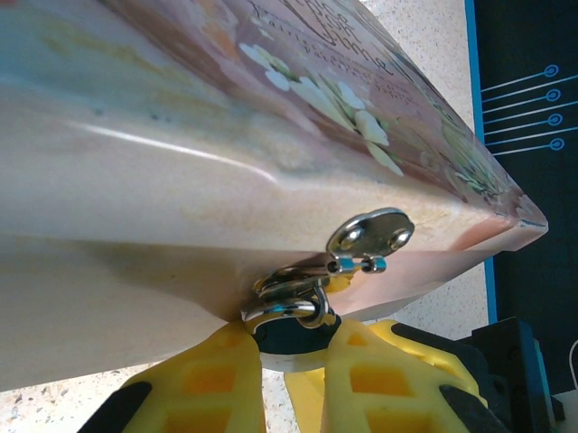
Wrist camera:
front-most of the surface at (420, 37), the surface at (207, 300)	the surface at (207, 300)
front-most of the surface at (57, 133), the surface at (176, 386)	the surface at (57, 133)
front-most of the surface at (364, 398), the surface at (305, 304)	the surface at (364, 398)
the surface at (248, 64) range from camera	0.063m
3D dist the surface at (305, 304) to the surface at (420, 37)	0.459m
